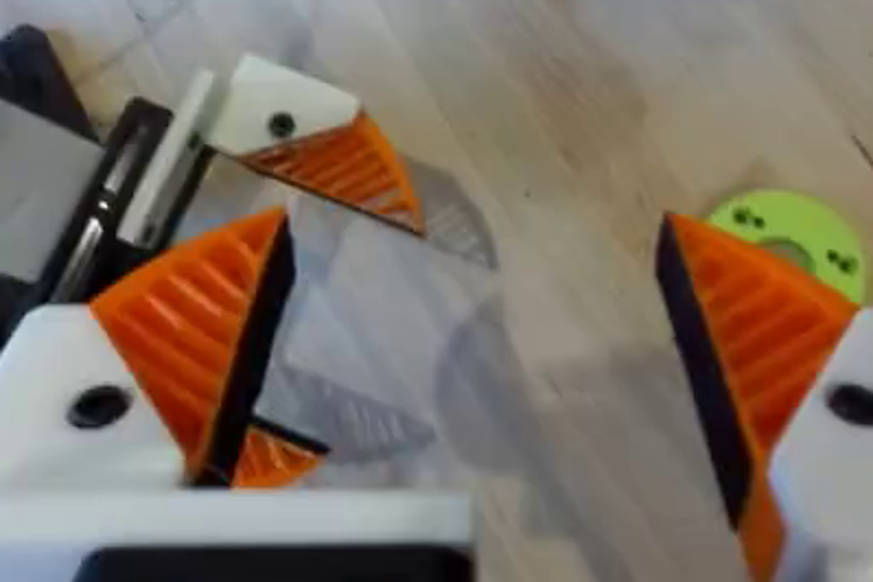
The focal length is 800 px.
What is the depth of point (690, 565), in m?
0.42
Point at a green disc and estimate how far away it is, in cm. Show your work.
Location: (782, 219)
Edges: (738, 197), (864, 267)
Size in pixels = √((864 − 738)² + (267 − 197)²) = 144 px
Actual size ≈ 7.1 cm
Distance from the camera = focal length × actual size ÷ size in pixels = 800 × 7.1 ÷ 144 = 39.4 cm
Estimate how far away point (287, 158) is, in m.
0.32
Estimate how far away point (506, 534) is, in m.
0.44
